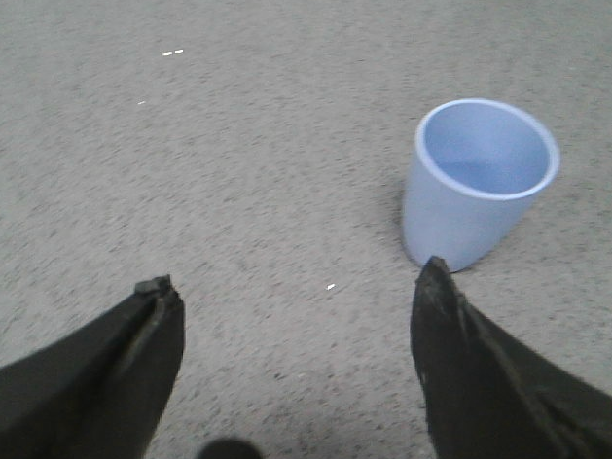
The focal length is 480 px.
Could you estimate how far the spot at (522,218) is from the camera?

371 mm

Could you estimate how far the spot at (24,333) is from the camera?

312 mm

please estimate depth for the spot at (202,329)

315 mm

